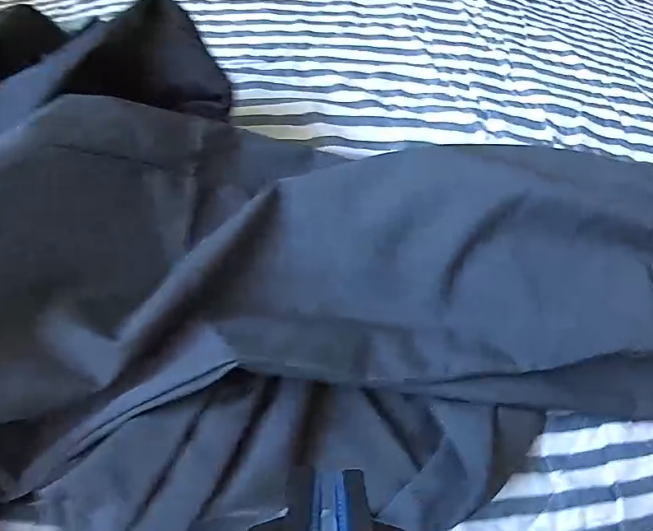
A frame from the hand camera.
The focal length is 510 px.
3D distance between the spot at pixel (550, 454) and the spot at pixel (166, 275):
22.8 centimetres.
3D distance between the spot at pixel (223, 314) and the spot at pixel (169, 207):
6.4 centimetres.
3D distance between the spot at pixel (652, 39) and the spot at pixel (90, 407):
83.6 centimetres.
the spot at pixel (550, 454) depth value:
24.8 centimetres.
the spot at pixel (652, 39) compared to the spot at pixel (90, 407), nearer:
The spot at pixel (90, 407).
